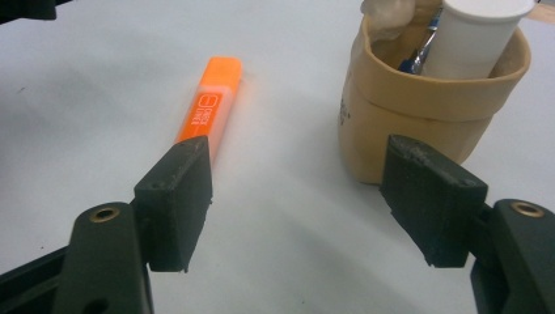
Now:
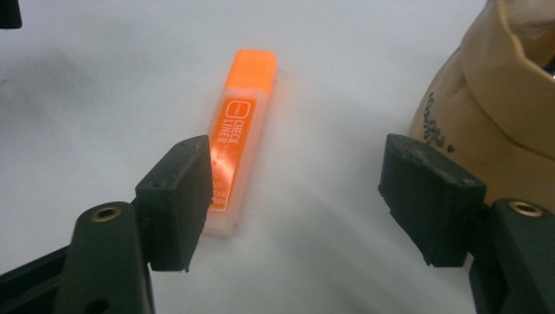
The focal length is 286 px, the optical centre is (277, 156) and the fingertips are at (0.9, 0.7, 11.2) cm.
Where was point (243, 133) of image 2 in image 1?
[210, 118]
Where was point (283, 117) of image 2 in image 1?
[246, 108]
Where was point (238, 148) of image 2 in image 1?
[206, 129]
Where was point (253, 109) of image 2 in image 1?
[219, 100]
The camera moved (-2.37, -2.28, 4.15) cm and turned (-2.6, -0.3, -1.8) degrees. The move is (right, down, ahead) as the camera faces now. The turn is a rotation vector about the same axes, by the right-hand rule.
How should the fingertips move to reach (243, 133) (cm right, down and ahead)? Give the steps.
Match in image 1: (210, 118)
Lens distortion: small
Without the rotation = (210, 118) rotated by (2.6, 0.3, 1.8) degrees = (213, 103)
Parallax in x = 213 - 243 = -30 px
Pixels from centre = 213 - 277 = -64 px
Depth = (focal length · move right - pixels from centre · move ahead) / parallax = (286 · (-2.37) - (-64) · 4.15) / (-30) = (-677.82 - (-265.6)) / (-30) = -412.22 / (-30) = 13.7 cm
Right of the camera = (x - centre x) · depth / focal length = (243 - 277) · 13.7 / 286 = -1.6 cm
Down from the camera = (y - centre y) · depth / focal length = (133 - 156) · 13.7 / 286 = -1.1 cm
Offset = (right, down, depth) - fingertips = (-1.6, -1.1, 13.7) - (0.9, 0.7, 11.2) = (-2.5, -1.8, 2.5) cm
Between the fingers? no
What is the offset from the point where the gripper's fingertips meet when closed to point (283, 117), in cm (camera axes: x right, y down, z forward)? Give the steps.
Match in image 1: (246, 108)
Lens distortion: small
Without the rotation = (246, 108) rotated by (2.6, 0.3, 1.8) degrees = (249, 94)
Parallax in x = 249 - 283 = -34 px
Pixels from centre = 249 - 277 = -28 px
Depth = (focal length · move right - pixels from centre · move ahead) / parallax = (286 · (-2.37) - (-28) · 4.15) / (-34) = (-677.82 - (-116.2)) / (-34) = -561.62 / (-34) = 16.5 cm
Right of the camera = (x - centre x) · depth / focal length = (283 - 277) · 16.5 / 286 = 0.3 cm
Down from the camera = (y - centre y) · depth / focal length = (117 - 156) · 16.5 / 286 = -2.2 cm
Offset = (right, down, depth) - fingertips = (0.3, -2.2, 16.5) - (0.9, 0.7, 11.2) = (-0.6, -2.9, 5.3) cm
Between the fingers? no
